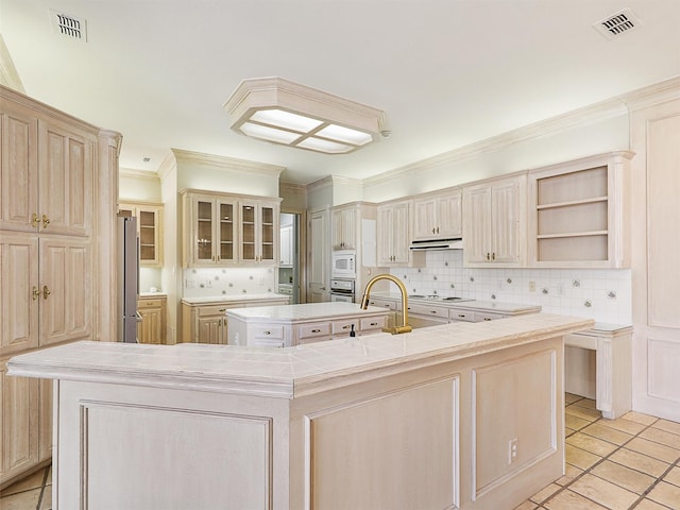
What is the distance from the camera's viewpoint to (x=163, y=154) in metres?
5.14

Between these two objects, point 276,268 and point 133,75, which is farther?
point 276,268

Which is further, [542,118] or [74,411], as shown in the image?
[542,118]

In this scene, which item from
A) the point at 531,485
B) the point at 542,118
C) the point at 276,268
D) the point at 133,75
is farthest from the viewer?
the point at 276,268

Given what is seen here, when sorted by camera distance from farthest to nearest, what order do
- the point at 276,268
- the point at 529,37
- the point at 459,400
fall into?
the point at 276,268, the point at 529,37, the point at 459,400

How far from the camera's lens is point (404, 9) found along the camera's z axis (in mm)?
2209

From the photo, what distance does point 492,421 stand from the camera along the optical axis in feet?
5.96

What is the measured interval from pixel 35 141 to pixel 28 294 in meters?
0.94

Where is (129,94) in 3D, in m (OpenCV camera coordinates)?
(-1.92, -1.46, 3.36)

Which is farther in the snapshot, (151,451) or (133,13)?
(133,13)

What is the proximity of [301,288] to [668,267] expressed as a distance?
5.47 metres

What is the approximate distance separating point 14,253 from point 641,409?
16.3ft

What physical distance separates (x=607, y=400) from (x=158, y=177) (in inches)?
256

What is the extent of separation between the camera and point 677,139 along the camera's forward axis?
3.12 m

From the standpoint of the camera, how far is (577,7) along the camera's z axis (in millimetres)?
2217

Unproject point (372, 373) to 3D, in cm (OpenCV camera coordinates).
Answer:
(11, 41, 128)

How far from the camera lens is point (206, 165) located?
530 centimetres

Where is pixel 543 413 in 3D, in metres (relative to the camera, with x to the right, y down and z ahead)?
(1.15, 0.90, 2.09)

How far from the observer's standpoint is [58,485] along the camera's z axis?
1.30 m

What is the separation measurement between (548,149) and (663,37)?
155 cm

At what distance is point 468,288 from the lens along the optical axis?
4.92m

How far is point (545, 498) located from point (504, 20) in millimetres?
2835

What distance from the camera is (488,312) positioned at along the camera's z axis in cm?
401
